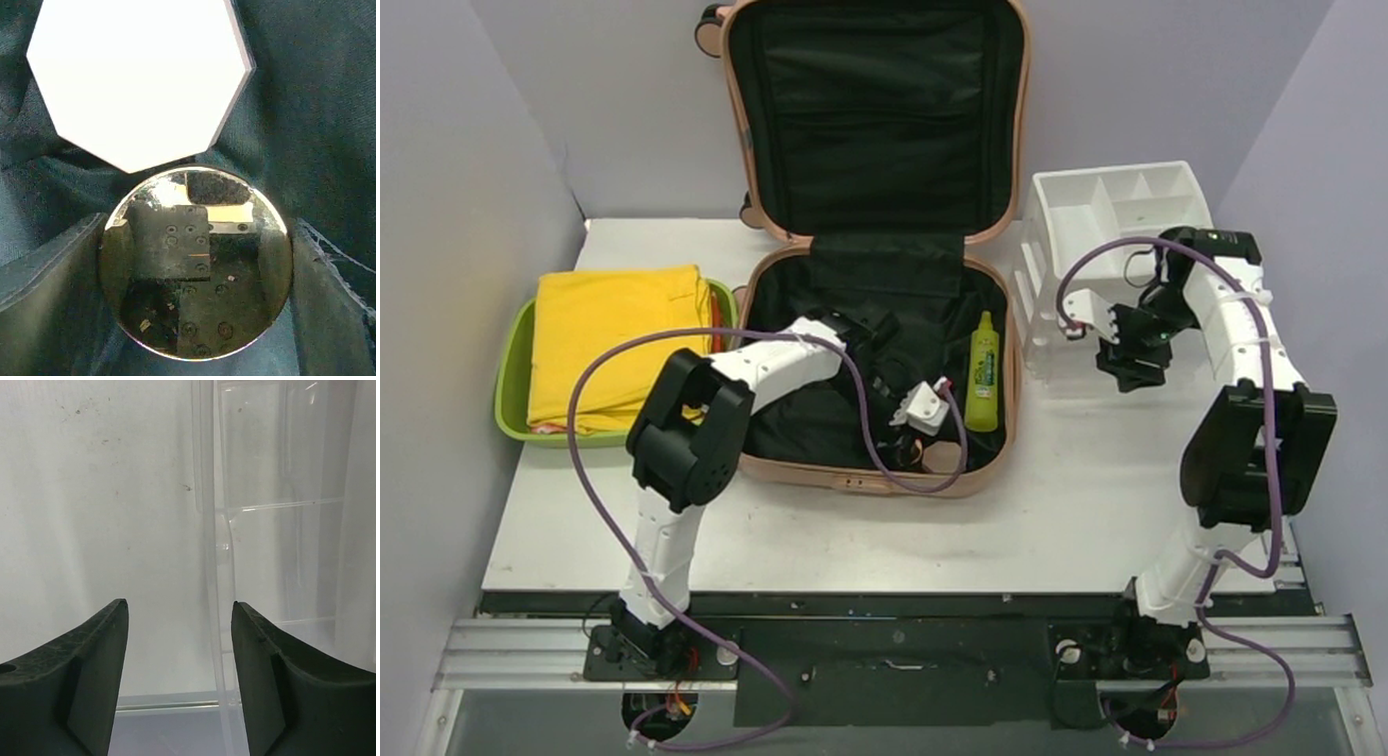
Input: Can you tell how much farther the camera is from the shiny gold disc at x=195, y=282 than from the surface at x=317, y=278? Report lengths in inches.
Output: Roughly 1.1 inches farther from the camera.
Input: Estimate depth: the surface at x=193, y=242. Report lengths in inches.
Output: Looks like 5.3 inches.
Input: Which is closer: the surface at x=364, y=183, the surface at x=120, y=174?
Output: Closer: the surface at x=364, y=183
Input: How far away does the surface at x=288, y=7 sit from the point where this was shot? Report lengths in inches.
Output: Around 5.1 inches.
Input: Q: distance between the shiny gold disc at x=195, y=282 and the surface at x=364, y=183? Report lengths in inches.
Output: Approximately 2.2 inches.
